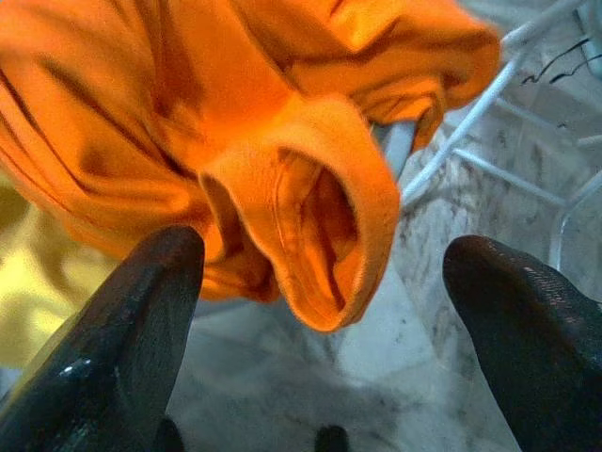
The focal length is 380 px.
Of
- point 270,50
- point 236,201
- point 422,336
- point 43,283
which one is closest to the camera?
point 236,201

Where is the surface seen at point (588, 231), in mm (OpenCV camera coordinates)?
(801, 6, 1076)

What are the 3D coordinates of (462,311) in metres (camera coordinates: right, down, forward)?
(0.039, 0.020, 0.095)

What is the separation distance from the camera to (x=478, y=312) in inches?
3.43

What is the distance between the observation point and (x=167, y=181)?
14.0cm

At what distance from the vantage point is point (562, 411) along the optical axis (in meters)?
0.062

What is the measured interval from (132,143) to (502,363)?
0.417ft

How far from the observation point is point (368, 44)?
8.05 inches

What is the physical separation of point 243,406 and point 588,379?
730 millimetres

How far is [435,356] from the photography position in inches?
33.26

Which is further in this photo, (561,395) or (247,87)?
(247,87)

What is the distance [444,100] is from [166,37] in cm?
17.6

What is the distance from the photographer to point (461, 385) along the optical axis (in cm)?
84.0

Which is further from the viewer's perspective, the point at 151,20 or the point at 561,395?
the point at 151,20

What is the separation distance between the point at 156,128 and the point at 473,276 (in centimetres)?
11.4

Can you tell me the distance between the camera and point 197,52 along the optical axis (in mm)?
148

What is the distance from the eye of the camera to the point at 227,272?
0.499 feet

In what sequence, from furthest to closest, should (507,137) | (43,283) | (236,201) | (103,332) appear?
1. (507,137)
2. (43,283)
3. (236,201)
4. (103,332)

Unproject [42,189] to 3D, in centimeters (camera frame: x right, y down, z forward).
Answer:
(-8.3, -1.2, 12.1)

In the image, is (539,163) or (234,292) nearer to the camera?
(234,292)

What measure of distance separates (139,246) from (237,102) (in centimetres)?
9.8

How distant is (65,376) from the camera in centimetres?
5.4

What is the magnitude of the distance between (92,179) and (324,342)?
0.716 metres
